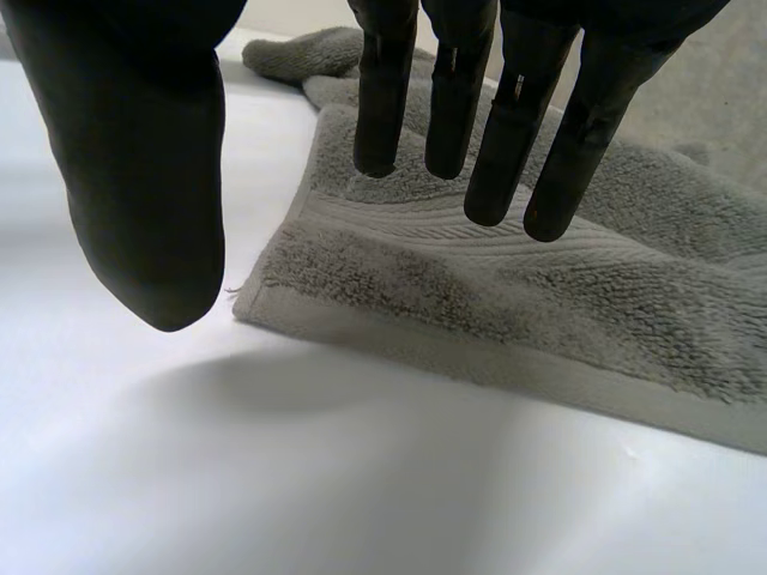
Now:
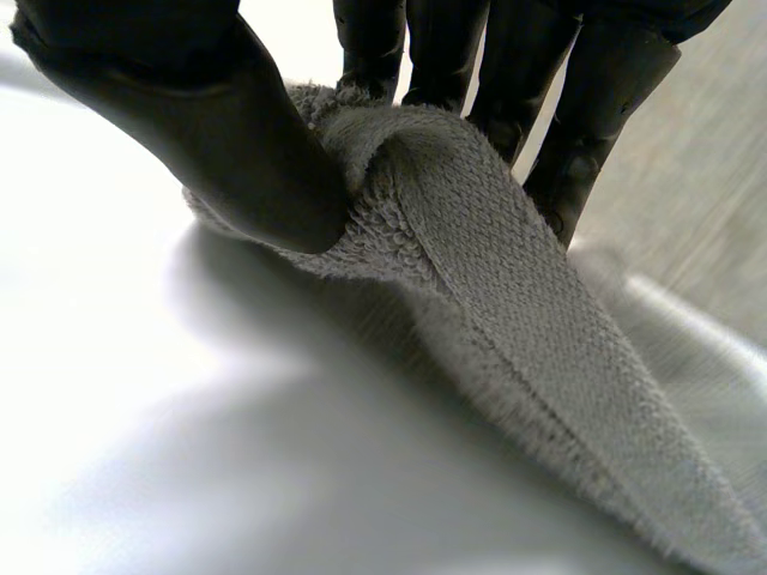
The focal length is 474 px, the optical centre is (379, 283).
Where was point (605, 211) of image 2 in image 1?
[677, 116]
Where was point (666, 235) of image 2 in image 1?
[747, 132]
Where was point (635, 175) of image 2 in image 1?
[709, 73]
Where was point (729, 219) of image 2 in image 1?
out of view
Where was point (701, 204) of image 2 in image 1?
out of view
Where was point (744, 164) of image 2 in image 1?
out of view
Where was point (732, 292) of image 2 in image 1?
out of view
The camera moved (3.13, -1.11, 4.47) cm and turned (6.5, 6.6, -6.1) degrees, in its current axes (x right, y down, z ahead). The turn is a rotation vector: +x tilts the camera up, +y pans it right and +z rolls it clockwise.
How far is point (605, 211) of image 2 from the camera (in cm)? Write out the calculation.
Match in image 1: (677, 116)
Lens distortion: small
With the camera's turn undone = (677, 116) rotated by (-6.5, -6.6, 6.1) degrees = (610, 209)
Parallax in x = 610 - 605 = 5 px, too small to triangulate
Estimated depth ≈ 68.6 cm
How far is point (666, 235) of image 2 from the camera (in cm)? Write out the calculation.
Match in image 1: (747, 132)
Lens distortion: small
With the camera's turn undone = (747, 132) rotated by (-6.5, -6.6, 6.1) degrees = (669, 231)
Parallax in y = 231 - 235 = -4 px, too small to triangulate
Estimated depth ≈ 62.8 cm
